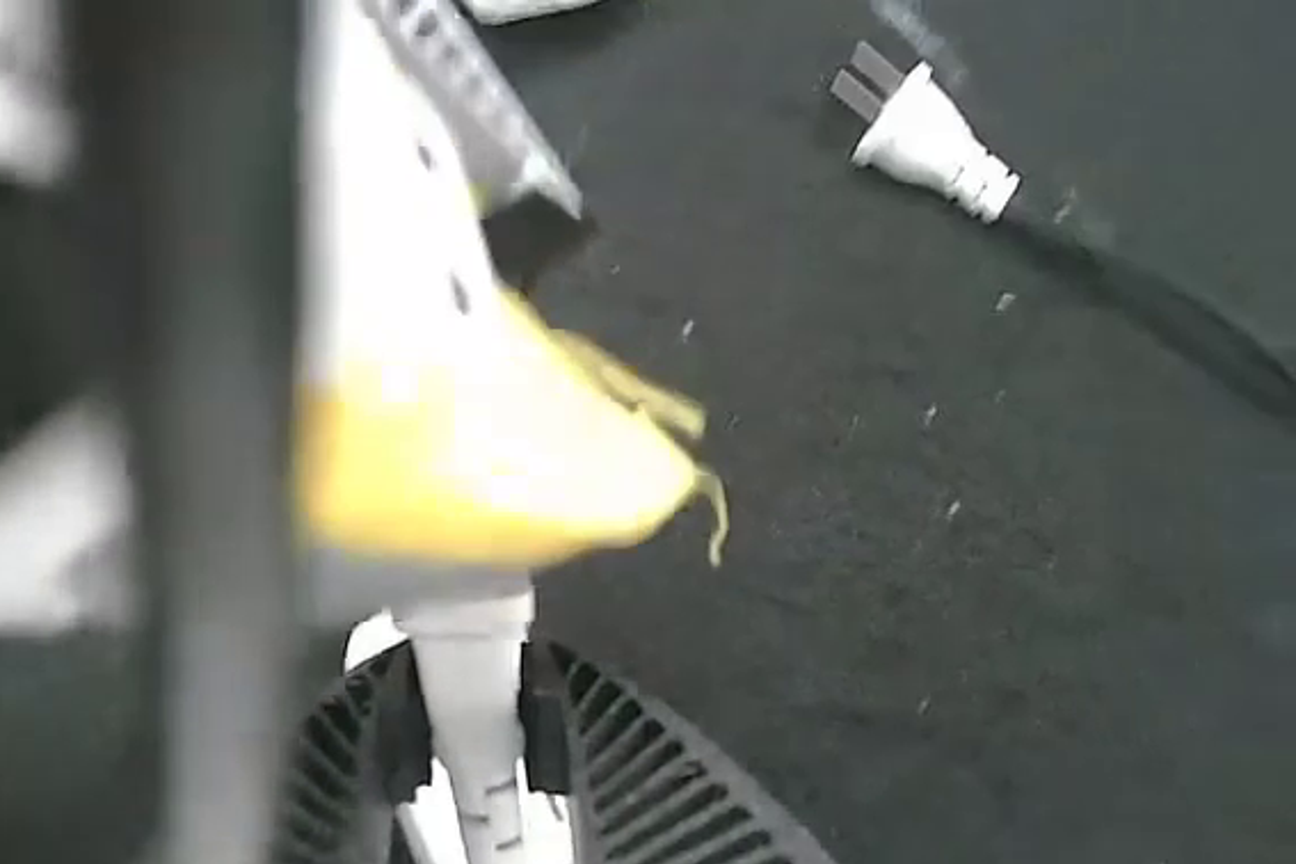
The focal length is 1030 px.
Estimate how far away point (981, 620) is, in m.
0.22
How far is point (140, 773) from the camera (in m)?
0.17
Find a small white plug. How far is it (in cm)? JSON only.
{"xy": [917, 138], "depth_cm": 25.6}
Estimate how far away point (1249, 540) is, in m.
0.25
